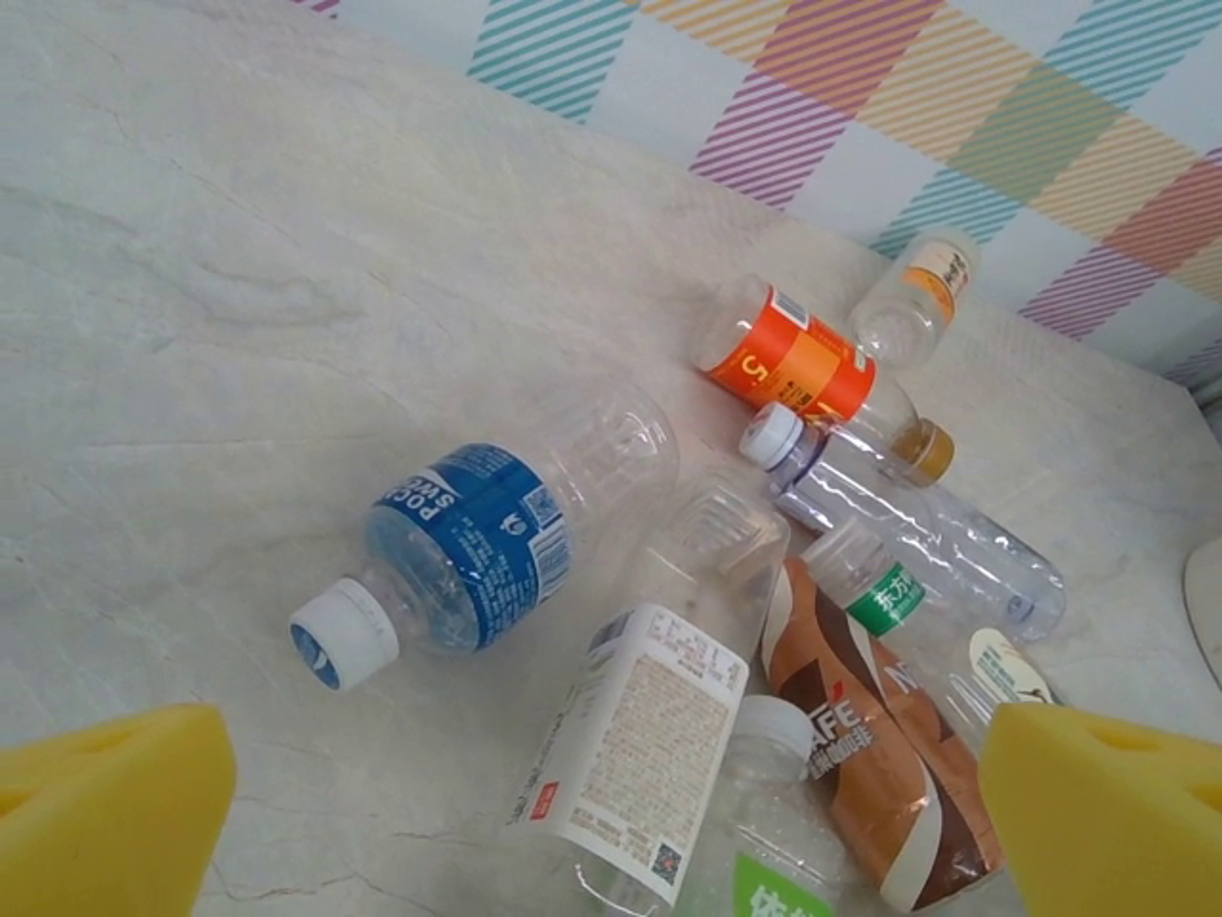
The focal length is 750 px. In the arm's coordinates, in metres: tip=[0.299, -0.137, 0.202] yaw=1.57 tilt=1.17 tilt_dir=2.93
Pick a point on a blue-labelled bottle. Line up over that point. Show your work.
Blue-labelled bottle: pixel (468, 533)
Spot straight below the gripper: below the image
Offset right in the image ≈ 0.010 m
Offset up in the image ≈ 0.099 m
Image right, in the arm's axes = (cos(yaw), sin(yaw)) = (cos(1.57), sin(1.57)) = (0.001, 1.000)
Image up, in the arm's axes = (-sin(yaw), cos(yaw)) = (-1.000, 0.001)
Move = offset right * image right + offset up * image up = 0.010 * (0.001, 1.000) + 0.099 * (-1.000, 0.001) = (-0.099, 0.010) m
Goal = tip + move = (0.299, -0.137) + (-0.099, 0.010) = (0.200, -0.127) m
Length of the move = sqrt((-0.099)^2 + 0.010^2) = 0.100 m
Lined up already (within 0.02 m)? 0.100 >= 0.02, so no
